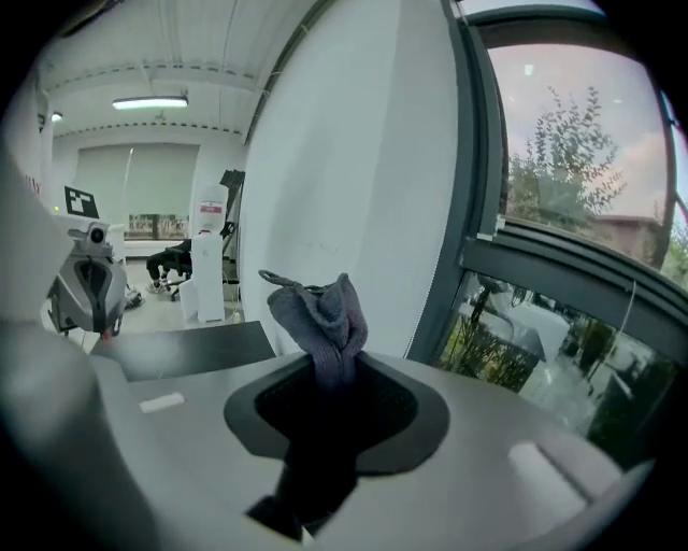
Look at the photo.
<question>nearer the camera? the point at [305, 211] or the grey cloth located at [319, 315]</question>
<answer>Closer: the grey cloth located at [319, 315]</answer>
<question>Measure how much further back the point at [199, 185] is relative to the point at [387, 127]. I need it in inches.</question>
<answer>99.0 inches more distance.</answer>
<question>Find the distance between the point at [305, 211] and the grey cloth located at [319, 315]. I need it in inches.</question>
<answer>I'd say 9.5 inches.</answer>
